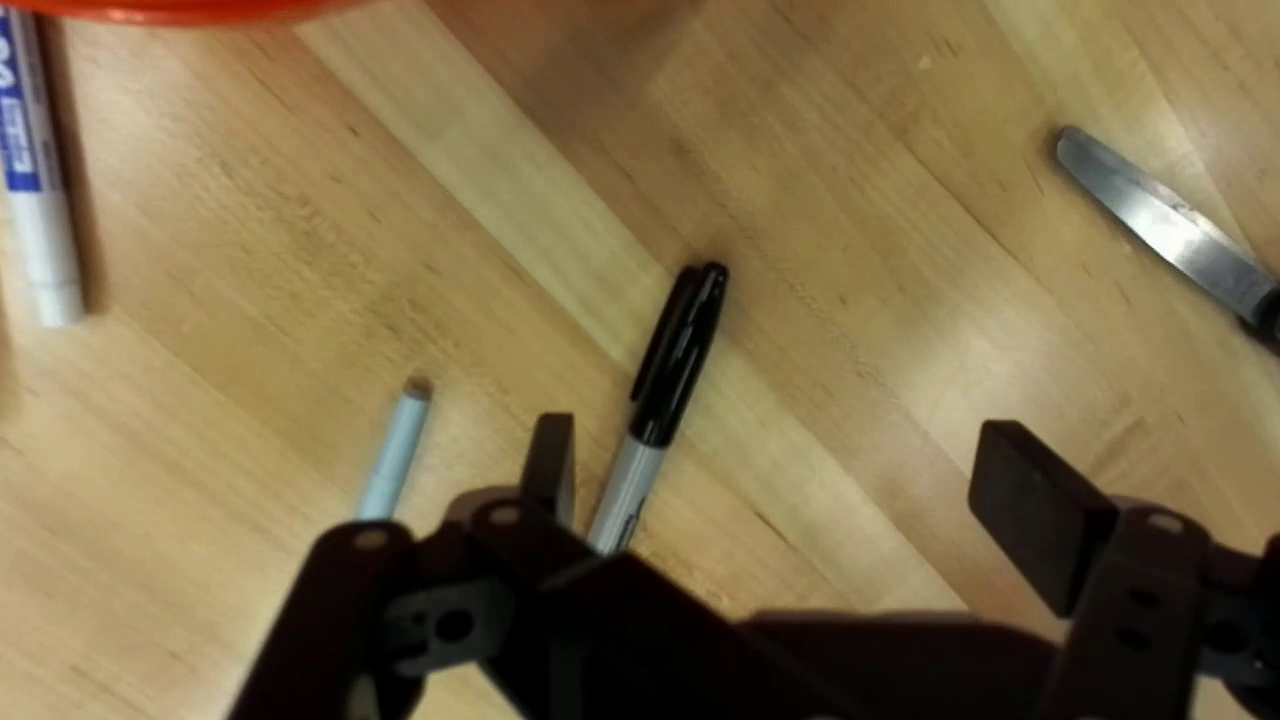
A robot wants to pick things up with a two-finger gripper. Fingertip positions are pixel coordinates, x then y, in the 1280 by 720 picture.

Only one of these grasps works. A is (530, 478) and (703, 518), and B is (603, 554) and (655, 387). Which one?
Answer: A

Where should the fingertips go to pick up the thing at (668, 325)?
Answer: [[591, 375], [718, 412]]

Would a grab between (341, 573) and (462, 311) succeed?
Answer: Yes

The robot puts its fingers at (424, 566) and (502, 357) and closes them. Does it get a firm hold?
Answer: No

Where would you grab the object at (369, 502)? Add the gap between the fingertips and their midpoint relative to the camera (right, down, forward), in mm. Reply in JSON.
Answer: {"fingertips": [[342, 427], [456, 465]], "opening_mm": 31, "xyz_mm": [-64, 23, 195]}

